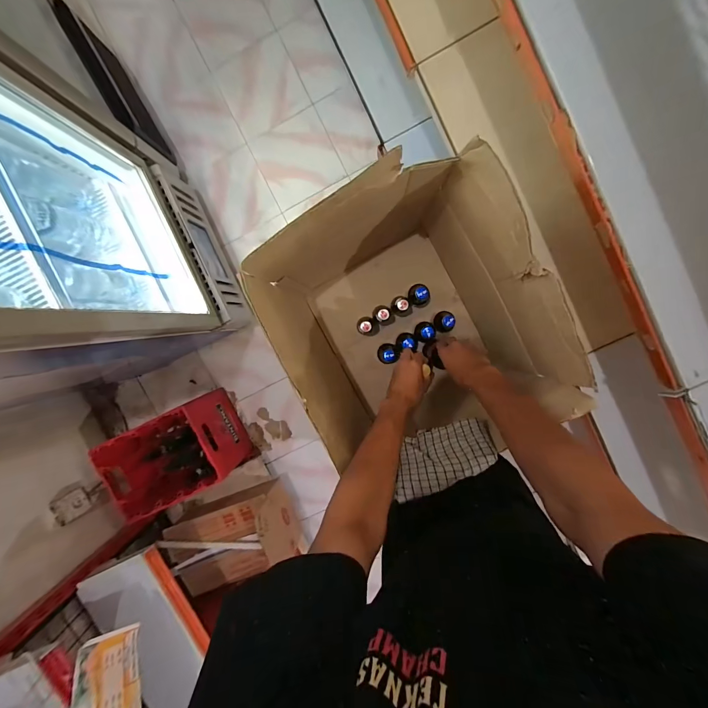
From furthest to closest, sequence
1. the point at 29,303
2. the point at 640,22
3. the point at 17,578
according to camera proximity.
the point at 17,578 > the point at 29,303 > the point at 640,22

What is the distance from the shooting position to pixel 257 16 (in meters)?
1.20

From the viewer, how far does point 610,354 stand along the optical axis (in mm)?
874

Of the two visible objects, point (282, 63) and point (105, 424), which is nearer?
point (282, 63)

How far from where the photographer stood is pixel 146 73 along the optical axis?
1.25 metres

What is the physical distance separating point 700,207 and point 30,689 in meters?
1.53

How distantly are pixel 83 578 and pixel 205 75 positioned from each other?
1.74m

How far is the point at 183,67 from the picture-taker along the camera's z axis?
1247 millimetres

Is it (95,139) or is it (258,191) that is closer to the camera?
(95,139)

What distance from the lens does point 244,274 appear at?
490 millimetres

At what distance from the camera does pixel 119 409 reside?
4.847 feet

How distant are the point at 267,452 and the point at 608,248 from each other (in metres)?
1.32

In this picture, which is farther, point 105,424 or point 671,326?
point 105,424

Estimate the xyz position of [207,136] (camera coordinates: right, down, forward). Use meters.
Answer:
(-0.572, -0.846, 1.292)

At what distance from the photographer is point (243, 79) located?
4.103 ft

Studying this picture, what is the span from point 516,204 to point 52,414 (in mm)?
1650

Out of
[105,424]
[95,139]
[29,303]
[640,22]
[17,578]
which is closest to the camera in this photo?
[640,22]

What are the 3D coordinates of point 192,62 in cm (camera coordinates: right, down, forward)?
(-60.4, -109.1, 124.2)

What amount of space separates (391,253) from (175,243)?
67.9 cm

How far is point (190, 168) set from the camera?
1.32 metres

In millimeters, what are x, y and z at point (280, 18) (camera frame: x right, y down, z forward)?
(-264, -1213, 1200)

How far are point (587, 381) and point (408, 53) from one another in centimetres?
90.3

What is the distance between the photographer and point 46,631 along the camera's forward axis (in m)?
0.88
